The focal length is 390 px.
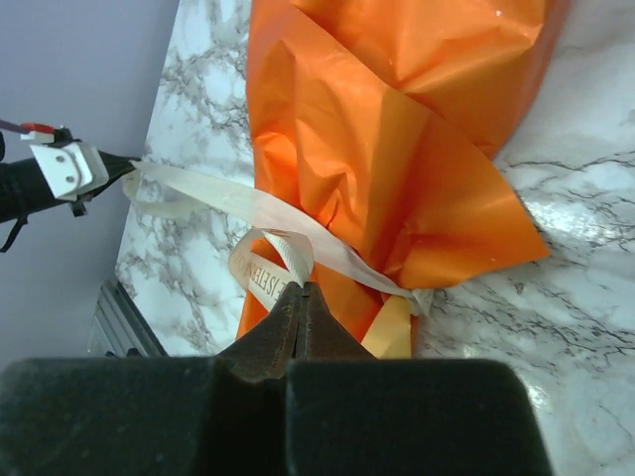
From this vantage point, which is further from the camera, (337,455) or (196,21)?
(196,21)

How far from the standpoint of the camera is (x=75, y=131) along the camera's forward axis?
60.0cm

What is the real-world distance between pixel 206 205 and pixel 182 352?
18.7cm

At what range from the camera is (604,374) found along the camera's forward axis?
0.620 ft

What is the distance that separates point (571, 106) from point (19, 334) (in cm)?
82.9

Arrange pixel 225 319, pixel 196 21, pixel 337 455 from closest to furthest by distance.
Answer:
pixel 337 455
pixel 225 319
pixel 196 21

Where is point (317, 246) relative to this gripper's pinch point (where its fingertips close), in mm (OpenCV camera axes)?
(5, -16, 80)

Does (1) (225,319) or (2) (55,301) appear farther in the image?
(2) (55,301)

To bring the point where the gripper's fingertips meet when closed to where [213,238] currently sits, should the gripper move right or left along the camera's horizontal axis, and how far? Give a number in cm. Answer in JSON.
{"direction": "left", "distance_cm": 11.9}

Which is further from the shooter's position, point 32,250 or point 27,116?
point 32,250

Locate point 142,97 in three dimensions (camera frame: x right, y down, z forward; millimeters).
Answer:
(-295, -236, 640)

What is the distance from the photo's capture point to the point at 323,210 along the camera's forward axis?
0.764ft

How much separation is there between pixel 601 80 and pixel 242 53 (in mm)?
371

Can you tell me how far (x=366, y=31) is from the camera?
0.21 meters

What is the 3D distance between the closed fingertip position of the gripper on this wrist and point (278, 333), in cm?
5.6

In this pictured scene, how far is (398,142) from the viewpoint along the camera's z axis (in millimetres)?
189

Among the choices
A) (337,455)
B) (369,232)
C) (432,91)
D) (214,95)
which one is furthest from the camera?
(214,95)

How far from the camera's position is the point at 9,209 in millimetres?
392

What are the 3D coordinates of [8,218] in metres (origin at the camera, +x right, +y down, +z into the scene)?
(-0.323, -0.022, 0.398)

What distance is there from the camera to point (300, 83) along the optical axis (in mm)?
208

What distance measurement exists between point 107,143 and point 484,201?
0.62 meters

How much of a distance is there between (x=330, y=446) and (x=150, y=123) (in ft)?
2.27

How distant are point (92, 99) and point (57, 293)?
33.7 cm

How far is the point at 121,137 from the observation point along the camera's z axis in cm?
64.1

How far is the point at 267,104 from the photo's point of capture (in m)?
0.26

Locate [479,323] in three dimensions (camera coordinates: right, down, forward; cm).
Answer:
(9.6, 5.0, 23.4)

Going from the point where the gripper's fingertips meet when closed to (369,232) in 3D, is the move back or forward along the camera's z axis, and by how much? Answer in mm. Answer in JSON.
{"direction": "forward", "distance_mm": 63}
